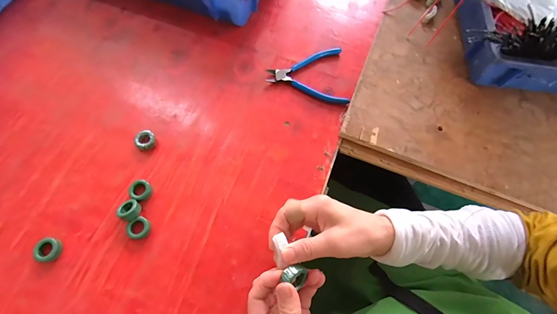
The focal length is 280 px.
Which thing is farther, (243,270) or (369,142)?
(369,142)

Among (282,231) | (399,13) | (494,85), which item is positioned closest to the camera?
(282,231)

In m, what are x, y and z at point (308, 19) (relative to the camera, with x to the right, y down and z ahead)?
(0.061, -0.283, 0.580)

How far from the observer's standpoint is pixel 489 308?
427mm

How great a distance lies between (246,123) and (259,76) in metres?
0.098

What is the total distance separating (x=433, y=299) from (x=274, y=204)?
0.293 m

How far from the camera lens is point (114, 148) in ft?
1.474

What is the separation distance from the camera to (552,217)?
13.12 inches

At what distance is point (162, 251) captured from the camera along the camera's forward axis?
15.31 inches

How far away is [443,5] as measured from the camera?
57.6 cm

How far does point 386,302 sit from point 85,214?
48.6 cm

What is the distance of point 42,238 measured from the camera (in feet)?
1.285

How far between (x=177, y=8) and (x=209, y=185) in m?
0.384

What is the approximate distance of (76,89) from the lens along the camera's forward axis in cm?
49.0

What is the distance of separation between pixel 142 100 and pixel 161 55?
0.337 feet

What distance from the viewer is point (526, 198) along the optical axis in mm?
424

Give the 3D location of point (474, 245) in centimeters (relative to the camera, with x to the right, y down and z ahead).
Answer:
(22.5, 10.2, 32.4)

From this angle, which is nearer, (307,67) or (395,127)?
(395,127)

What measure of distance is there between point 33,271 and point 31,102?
279 millimetres

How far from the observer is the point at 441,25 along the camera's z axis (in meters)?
0.554

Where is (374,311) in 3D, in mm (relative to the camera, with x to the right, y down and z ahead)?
(154, 248, 451)

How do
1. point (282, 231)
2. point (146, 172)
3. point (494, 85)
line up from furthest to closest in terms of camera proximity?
point (494, 85) > point (146, 172) > point (282, 231)
